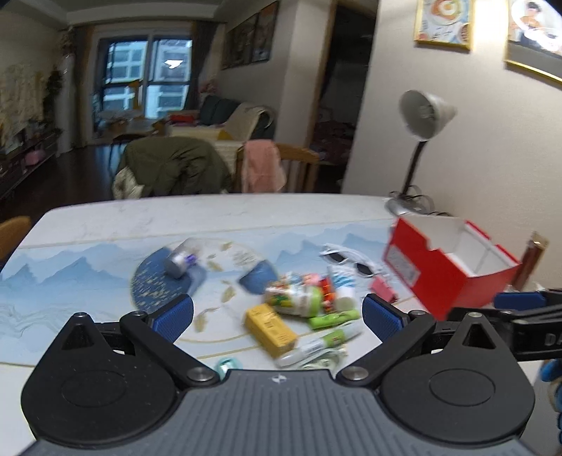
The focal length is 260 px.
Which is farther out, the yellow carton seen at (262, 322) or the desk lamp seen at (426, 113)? the desk lamp
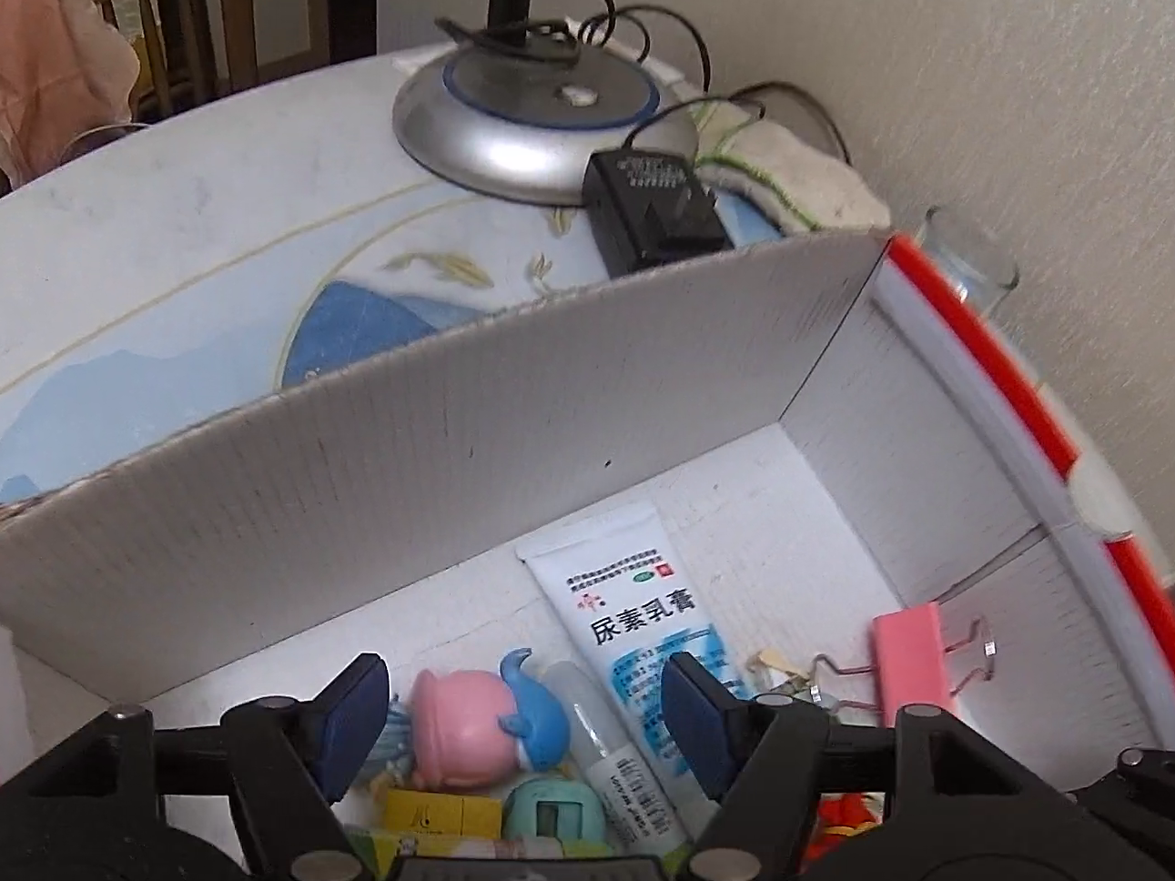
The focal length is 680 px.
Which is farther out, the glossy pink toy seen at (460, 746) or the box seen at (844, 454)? the box
